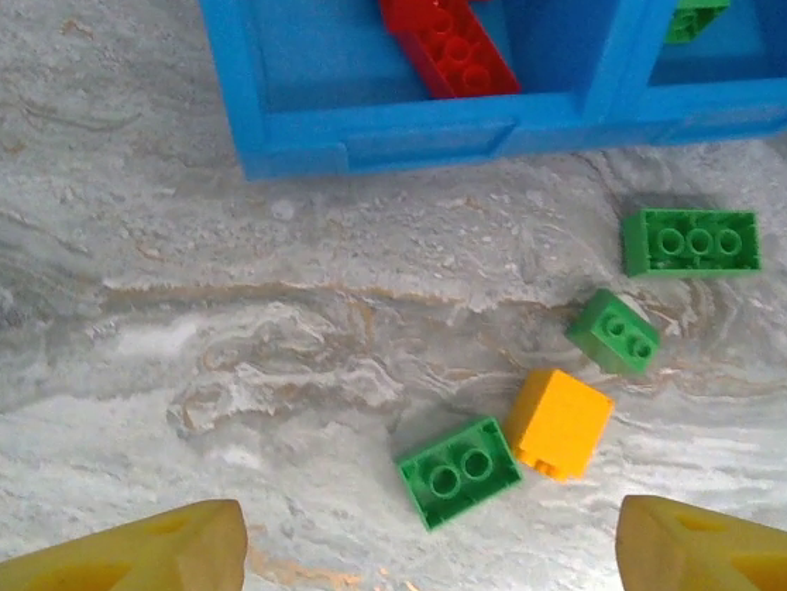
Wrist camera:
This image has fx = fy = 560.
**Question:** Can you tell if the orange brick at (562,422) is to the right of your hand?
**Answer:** Yep

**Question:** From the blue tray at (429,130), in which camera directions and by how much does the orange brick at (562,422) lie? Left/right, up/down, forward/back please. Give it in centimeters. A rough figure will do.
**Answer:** 6 to the right, 12 down, 2 forward

